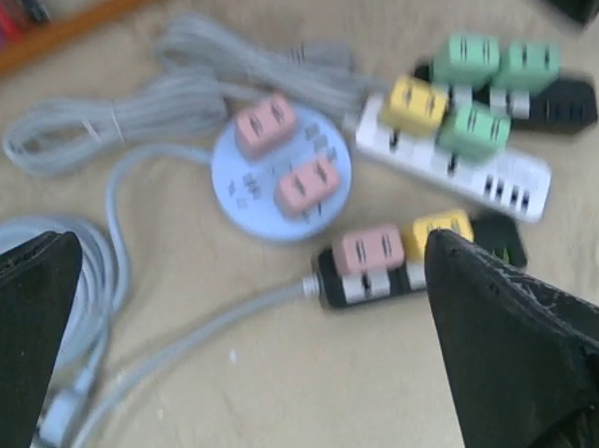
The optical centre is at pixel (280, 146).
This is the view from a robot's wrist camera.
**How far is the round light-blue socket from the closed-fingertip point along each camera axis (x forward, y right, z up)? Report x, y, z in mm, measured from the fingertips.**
[289, -19, -1]

